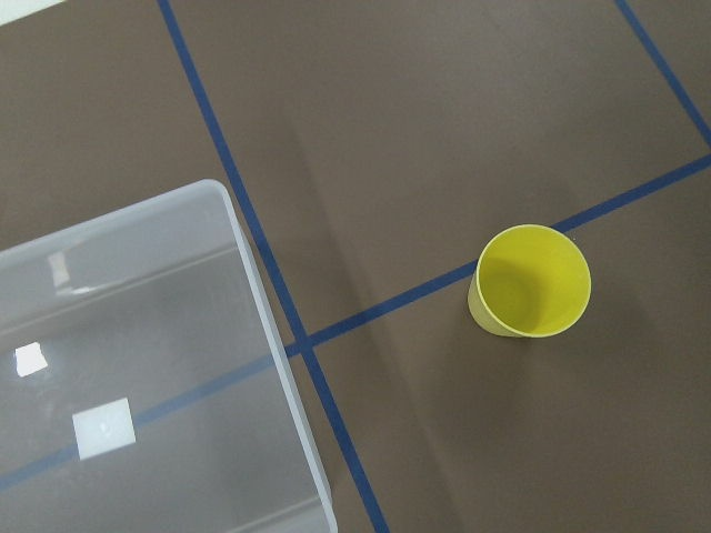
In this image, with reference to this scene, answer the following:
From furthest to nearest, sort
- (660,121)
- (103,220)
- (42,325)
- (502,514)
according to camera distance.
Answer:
(660,121), (42,325), (502,514), (103,220)

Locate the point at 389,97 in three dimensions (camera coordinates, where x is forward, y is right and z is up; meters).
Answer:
(0.473, 0.030, 0.158)

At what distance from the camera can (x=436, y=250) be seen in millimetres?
438

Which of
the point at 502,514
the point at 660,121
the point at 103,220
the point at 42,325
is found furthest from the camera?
the point at 660,121

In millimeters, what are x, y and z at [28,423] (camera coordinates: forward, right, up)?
(409, -261, -123)

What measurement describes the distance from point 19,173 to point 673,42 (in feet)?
2.009

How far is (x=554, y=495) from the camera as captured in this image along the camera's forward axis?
390 mm

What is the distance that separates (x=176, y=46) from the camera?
1.603 feet

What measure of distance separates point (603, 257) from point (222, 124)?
35.2 centimetres

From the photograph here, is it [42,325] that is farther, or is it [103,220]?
[42,325]

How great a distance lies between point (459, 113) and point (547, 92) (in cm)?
8.3

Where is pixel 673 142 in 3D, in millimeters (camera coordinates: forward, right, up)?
(458, 282, 113)

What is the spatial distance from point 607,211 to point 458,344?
17.5 centimetres

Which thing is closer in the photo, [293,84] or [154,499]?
[154,499]

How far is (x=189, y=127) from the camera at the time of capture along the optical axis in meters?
0.469

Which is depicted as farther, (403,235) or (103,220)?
(403,235)

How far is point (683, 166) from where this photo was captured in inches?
17.81

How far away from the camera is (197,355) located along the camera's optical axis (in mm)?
419

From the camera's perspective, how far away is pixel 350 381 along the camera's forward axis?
0.413 metres

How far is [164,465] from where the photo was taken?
1.311ft

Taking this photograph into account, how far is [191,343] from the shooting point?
0.422 metres

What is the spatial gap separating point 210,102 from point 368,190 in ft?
0.553
